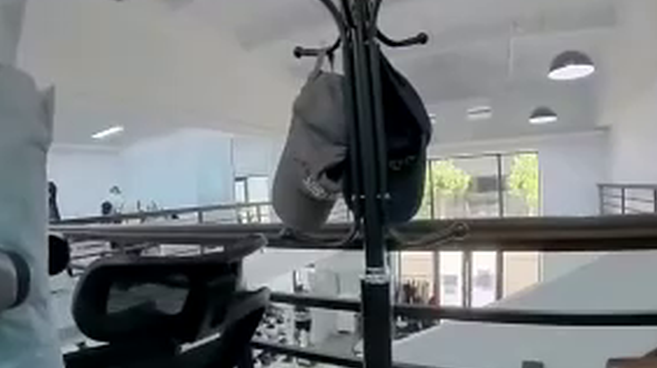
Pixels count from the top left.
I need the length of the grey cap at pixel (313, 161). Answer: 10.5 in.
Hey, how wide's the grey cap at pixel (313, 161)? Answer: Around 3.8 in across.
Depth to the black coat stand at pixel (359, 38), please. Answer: I'd say 20.1 in.
